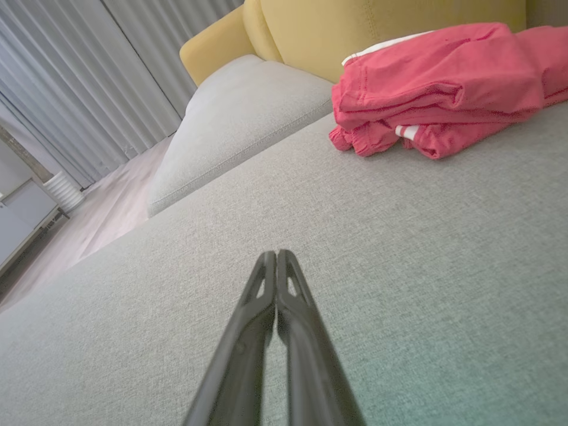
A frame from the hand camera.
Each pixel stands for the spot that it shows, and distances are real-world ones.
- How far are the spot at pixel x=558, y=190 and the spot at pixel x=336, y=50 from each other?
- 24.4 inches.
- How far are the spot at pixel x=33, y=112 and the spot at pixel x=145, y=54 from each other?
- 59.5 inches.
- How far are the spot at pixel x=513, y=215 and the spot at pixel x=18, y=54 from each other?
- 177.6 inches.
